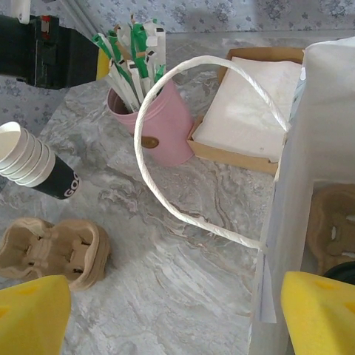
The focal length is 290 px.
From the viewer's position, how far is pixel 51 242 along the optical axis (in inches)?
18.50

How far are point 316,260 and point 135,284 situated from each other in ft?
0.88

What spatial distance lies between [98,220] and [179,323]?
9.60 inches

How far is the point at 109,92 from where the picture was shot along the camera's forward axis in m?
0.46

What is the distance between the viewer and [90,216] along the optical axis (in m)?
0.56

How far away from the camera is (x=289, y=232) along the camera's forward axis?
259 mm

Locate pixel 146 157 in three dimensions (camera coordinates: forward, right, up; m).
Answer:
(0.574, -0.061, 0.039)

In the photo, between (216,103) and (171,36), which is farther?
(171,36)

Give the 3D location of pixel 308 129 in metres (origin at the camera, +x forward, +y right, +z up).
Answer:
(0.278, 0.126, 0.046)

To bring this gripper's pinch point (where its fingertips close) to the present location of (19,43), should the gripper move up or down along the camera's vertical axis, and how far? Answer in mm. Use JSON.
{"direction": "up", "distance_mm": 162}

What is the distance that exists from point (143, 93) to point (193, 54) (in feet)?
1.10

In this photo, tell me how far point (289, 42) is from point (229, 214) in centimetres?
38.2

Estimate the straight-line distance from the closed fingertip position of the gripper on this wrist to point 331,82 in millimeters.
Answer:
207

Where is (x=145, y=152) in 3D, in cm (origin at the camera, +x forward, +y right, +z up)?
(58.1, -6.5, 5.0)

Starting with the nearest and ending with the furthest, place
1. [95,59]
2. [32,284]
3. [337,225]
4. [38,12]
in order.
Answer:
1. [32,284]
2. [95,59]
3. [337,225]
4. [38,12]

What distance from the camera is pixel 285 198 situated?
0.682ft

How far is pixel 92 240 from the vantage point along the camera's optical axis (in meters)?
0.47

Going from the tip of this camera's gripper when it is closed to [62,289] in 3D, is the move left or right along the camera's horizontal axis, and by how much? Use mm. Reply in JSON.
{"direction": "left", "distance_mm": 35}

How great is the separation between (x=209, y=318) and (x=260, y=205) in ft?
0.58

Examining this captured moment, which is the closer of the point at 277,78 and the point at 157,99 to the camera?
the point at 157,99

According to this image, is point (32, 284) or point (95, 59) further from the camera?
point (95, 59)

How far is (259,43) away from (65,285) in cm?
64.5

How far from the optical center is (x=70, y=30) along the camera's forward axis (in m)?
0.29

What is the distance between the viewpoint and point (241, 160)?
45.0 centimetres

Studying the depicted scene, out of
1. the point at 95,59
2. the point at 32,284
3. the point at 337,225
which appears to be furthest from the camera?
the point at 337,225

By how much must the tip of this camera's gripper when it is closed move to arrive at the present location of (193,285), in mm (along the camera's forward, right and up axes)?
(332, 24, -123)

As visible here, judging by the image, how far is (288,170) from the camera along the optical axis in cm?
20.5
